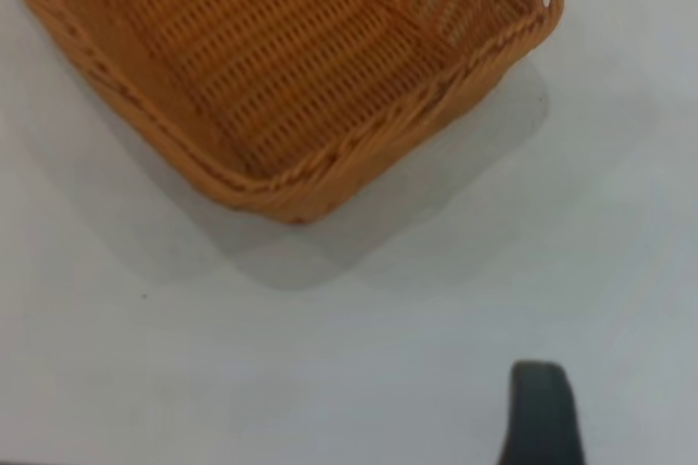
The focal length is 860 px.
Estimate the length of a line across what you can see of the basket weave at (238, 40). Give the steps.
Real size ≈ 22.3 cm
Opposite edges: (54, 40), (542, 40)
Apparent size = 542 − 54 = 488 px
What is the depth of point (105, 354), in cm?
42.2
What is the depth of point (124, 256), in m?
0.44
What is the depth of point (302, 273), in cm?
44.3
